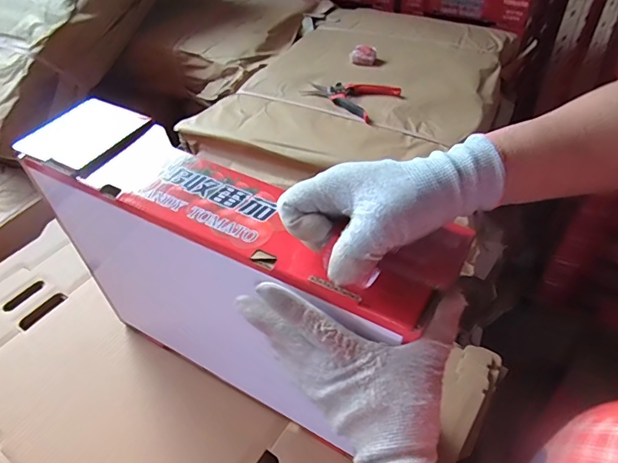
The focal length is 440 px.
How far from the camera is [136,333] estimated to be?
604 mm

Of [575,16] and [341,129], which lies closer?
[341,129]

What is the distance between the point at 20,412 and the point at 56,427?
0.056 m

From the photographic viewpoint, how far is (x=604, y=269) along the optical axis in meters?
1.337

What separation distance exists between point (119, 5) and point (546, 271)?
1424 millimetres

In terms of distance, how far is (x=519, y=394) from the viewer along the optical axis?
1.576 metres

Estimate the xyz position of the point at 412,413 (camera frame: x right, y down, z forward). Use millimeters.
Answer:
(62, 110, 264)

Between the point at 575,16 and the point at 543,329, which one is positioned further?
the point at 575,16

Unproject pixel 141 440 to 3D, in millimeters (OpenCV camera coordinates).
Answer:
(-197, 245, 520)

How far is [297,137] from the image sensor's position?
75.0cm

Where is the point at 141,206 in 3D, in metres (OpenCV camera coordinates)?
(-0.135, -0.020, 0.362)

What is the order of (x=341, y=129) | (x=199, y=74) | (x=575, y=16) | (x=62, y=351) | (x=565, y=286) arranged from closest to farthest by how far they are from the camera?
(x=62, y=351), (x=341, y=129), (x=199, y=74), (x=565, y=286), (x=575, y=16)

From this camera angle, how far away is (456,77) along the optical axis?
3.068 ft

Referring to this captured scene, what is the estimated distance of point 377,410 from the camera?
26.8cm

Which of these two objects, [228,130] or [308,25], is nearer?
[228,130]

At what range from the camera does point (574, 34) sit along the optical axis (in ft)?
6.941

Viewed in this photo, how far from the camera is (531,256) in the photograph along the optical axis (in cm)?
140.6

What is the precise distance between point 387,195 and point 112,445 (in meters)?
0.468

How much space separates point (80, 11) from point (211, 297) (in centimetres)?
80.3

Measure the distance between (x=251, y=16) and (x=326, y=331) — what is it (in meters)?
1.115

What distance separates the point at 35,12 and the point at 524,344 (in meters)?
1.725

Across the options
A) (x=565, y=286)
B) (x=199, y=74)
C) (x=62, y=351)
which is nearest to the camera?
(x=62, y=351)

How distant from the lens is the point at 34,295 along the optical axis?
0.680 meters
